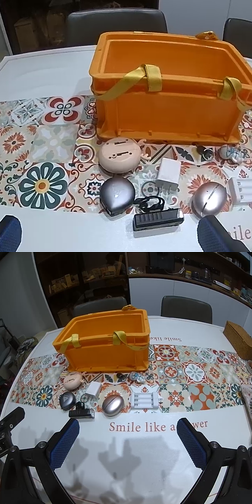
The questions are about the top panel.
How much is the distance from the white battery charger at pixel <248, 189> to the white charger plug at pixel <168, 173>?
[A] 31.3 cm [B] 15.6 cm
B
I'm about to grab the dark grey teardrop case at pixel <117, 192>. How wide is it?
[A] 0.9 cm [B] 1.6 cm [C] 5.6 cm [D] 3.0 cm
C
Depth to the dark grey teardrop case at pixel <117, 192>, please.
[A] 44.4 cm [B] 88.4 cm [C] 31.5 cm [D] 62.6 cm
C
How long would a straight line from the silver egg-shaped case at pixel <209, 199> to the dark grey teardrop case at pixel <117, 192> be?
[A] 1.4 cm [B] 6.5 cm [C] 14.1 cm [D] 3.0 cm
C
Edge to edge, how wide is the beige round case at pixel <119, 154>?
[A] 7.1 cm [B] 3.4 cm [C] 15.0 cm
A
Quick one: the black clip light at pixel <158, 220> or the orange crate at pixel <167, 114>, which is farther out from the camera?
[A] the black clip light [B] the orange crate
B
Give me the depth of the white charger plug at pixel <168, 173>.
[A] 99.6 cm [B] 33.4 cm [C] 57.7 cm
B
